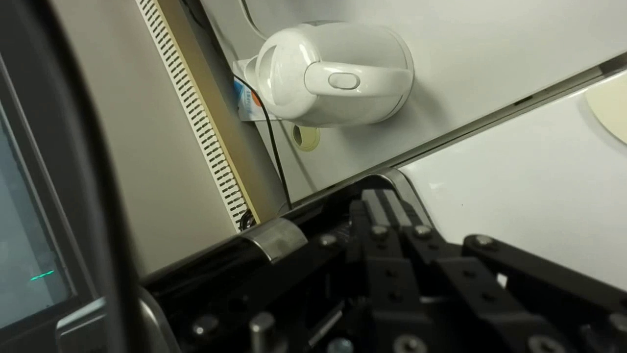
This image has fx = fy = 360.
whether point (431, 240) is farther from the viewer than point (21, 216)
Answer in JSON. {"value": false}
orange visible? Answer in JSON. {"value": false}
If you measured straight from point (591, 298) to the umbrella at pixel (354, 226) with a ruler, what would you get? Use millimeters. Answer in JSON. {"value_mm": null}
